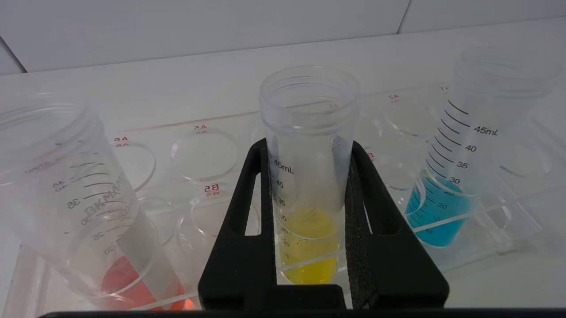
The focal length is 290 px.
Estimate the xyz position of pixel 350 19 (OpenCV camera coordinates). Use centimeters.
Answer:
(8.5, -16.6, 34.2)

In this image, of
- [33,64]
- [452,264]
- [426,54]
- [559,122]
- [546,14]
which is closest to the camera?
[452,264]

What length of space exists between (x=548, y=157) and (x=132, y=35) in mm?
406

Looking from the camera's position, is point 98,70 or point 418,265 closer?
point 418,265

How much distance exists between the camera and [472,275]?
0.171 m

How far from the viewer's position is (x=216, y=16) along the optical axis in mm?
305

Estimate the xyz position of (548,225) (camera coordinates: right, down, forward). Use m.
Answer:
(0.184, 0.047, 0.194)

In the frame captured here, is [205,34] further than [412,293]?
Yes

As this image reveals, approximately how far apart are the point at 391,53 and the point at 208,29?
21.5 cm

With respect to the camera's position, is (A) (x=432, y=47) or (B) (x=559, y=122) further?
(A) (x=432, y=47)

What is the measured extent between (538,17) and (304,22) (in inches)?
13.79

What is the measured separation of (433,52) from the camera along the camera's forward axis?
13.72 inches

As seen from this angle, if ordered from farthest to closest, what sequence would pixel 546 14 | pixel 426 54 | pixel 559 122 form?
pixel 546 14
pixel 426 54
pixel 559 122

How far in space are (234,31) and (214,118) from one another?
0.394 feet

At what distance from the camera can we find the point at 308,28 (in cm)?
33.9

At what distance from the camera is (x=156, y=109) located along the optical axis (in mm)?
270

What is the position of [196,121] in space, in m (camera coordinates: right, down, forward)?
(-0.076, -0.033, 0.262)

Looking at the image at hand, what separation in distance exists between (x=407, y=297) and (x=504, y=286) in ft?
0.513

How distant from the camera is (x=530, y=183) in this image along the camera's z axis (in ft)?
0.717

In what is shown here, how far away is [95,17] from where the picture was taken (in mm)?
279

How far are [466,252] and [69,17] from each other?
1.281 ft

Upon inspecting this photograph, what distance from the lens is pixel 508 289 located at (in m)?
0.168

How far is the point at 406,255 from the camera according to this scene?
71 millimetres
